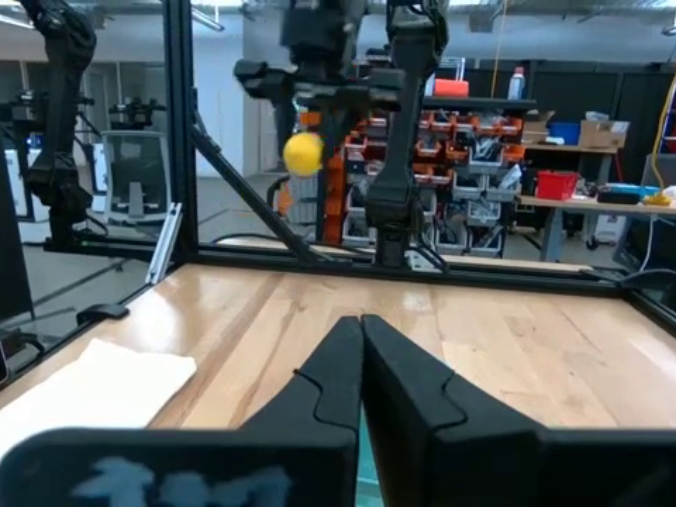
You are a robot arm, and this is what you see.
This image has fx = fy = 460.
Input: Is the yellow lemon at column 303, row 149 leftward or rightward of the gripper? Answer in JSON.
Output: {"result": "left"}
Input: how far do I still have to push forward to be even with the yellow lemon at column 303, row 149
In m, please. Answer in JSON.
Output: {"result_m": 0.374}
